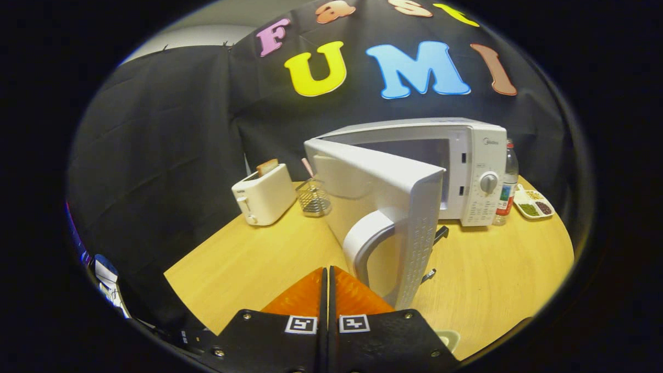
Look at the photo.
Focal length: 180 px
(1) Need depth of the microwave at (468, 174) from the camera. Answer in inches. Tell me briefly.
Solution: Looks like 10.2 in.
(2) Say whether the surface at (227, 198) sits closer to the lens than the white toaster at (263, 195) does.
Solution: no
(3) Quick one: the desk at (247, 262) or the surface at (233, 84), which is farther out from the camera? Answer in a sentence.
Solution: The farther one is the surface at (233, 84).
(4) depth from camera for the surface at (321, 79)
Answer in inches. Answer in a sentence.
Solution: I'd say 25.4 in.
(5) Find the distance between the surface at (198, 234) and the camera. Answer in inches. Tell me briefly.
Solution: Close to 27.9 in.
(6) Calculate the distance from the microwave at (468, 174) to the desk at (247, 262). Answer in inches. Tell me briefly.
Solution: Somewhere around 20.7 in.
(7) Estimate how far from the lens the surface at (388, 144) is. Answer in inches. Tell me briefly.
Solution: Looks like 13.2 in.
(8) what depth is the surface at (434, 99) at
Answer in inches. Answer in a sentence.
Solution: The surface at (434, 99) sits about 19.6 in away.
